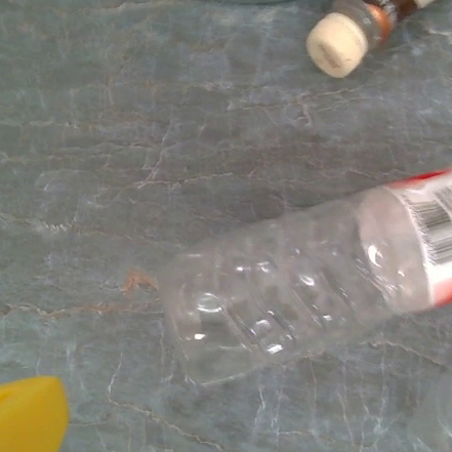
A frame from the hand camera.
Starting a slow upward pan at the bottom of the picture, which would a viewer see before the other: the white-topped bottle at (298, 284) or the brown bottle at (358, 26)?
the white-topped bottle
Is the gripper's horizontal pixel coordinate smaller or larger than the brown bottle at (358, 26)'s, when x is measured from the left edge of the camera image?
smaller
Sliding a ruler held flat across the picture from its top edge downward, which of the brown bottle at (358, 26) or the white-topped bottle at (298, 284) does the ruler reach first?
the brown bottle
